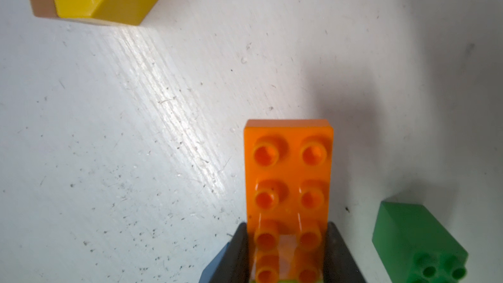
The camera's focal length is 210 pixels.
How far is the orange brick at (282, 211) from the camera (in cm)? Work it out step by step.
Physical size ≈ 3.0 cm
Edges: (246, 211), (328, 211)
Apparent size = 328 - 246 = 82 px
Distance from the camera = focal length · physical size / apparent size = 210 · 3.0 / 82 = 7.7 cm
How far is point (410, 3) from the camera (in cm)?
10.6
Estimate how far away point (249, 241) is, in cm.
8.2
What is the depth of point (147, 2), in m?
0.10
